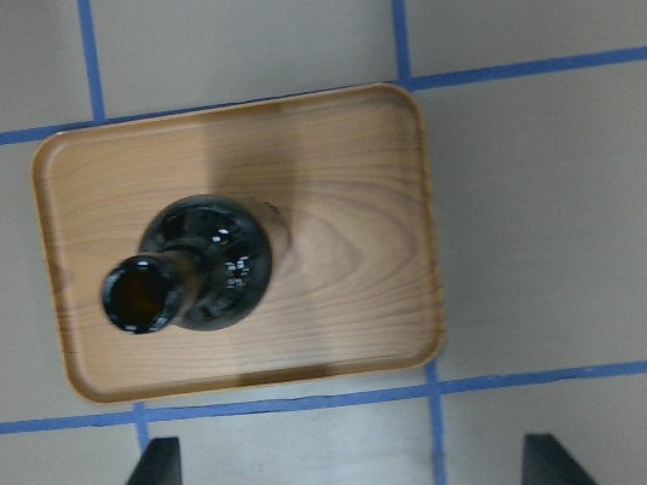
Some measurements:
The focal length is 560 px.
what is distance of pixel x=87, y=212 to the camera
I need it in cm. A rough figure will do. 45 centimeters.
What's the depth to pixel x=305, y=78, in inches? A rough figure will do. 17 inches.
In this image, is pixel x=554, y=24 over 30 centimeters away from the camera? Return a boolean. True
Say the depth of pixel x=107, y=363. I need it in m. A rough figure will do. 0.46 meters.
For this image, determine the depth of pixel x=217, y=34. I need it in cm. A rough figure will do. 44 centimeters.
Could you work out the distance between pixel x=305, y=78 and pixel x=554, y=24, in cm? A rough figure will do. 19 centimeters.
